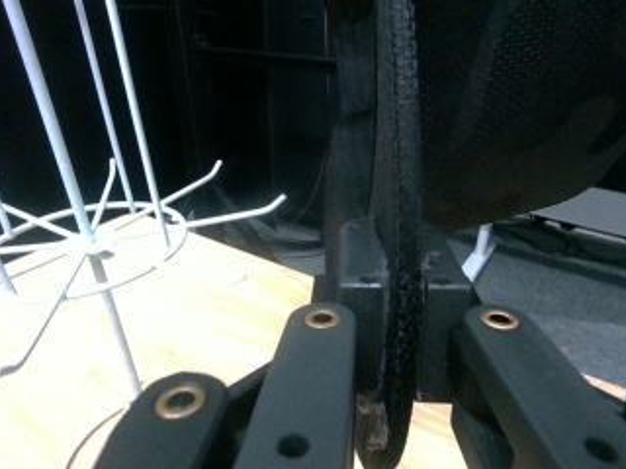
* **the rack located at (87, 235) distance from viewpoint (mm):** 236
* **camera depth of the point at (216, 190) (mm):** 1639
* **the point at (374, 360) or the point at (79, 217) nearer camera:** point at (374, 360)
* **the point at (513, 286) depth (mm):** 1522
